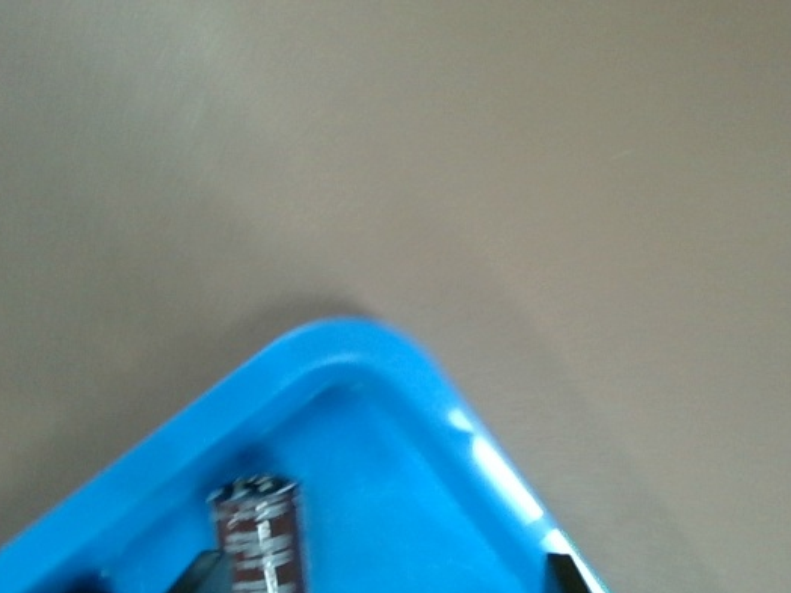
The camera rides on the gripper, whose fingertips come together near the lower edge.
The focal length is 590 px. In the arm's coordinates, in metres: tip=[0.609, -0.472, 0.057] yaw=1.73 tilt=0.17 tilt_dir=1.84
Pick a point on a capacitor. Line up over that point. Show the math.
Capacitor: at (261, 551)
Spot straight below the gripper: (370, 525)
Error right in the image ≈ -0.037 m
Error up in the image ≈ 0.005 m (as if seen from straight overhead; perspective puts the point's pixel below the landing spot)
Image right, in the arm's axes = (cos(yaw), sin(yaw)) = (cos(1.73), sin(1.73)) = (-0.159, 0.987)
Image up, in the arm's axes = (-sin(yaw), cos(yaw)) = (-0.987, -0.159)
Move = error right × image right + error up × image up = -0.037 × (-0.159, 0.987) + 0.005 × (-0.987, -0.159) = (0.001, -0.037) m
Goal = tip + move = (0.609, -0.472) + (0.001, -0.037) = (0.610, -0.509) m
Distance to move = √(0.001² + (-0.037)²) = 0.037 m
Already lined up (within 0.02 m)? 0.037 ≥ 0.02, so no
